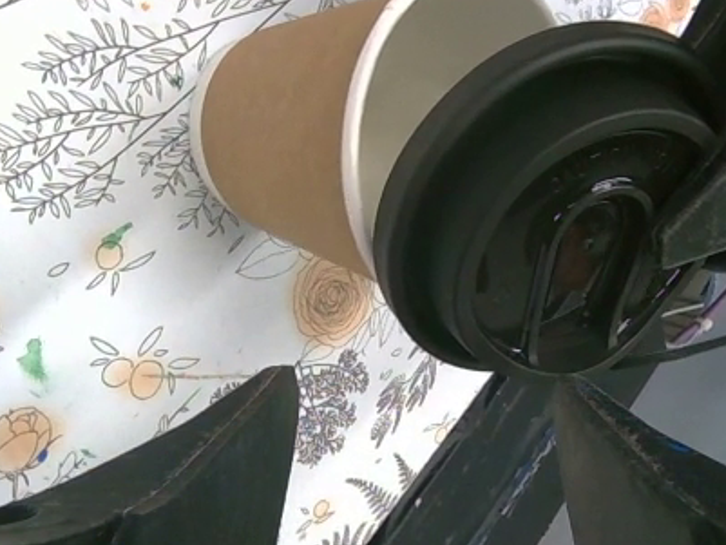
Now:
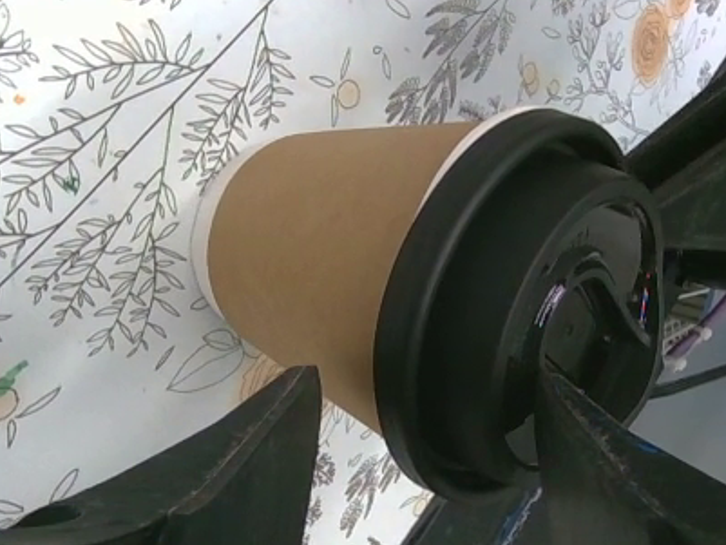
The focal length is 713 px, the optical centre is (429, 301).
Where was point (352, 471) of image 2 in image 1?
[383, 385]
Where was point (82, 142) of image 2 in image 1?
[187, 48]
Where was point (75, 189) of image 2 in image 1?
[179, 86]
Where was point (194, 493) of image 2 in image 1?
on the gripper
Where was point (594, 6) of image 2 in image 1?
[602, 0]
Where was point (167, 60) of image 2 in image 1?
out of view
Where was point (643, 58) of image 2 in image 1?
hidden
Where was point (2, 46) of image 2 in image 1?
out of view
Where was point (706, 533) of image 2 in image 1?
on the gripper
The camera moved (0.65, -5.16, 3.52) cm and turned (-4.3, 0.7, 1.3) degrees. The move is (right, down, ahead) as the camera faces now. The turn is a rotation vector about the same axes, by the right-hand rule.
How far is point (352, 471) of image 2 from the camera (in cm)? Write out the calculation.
Same point in image 1: (383, 385)
Lens distortion: small
Without the rotation = (383, 385) rotated by (4.3, -0.7, -1.3) degrees = (376, 332)
Parallax in y = 332 - 471 = -139 px
Pixels from centre = 332 - 301 = 31 px
Depth = (focal length * move down - pixels from centre * move ahead) / parallax = (713 * (-5.16) - 31 * 3.52) / (-139) = (-3679.08 - 109.12) / (-139) = -3788.2 / (-139) = 27.3 cm
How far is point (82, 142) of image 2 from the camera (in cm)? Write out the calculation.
Same point in image 1: (187, 48)
Lens distortion: small
Without the rotation = (187, 48) rotated by (4.3, -0.7, -1.3) degrees = (163, -9)
Parallax in y = -9 - 142 = -151 px
Pixels from centre = -9 - 301 = -310 px
Depth = (focal length * move down - pixels from centre * move ahead) / parallax = (713 * (-5.16) - (-310) * 3.52) / (-151) = (-3679.08 - (-1091.2)) / (-151) = -2587.88 / (-151) = 17.1 cm
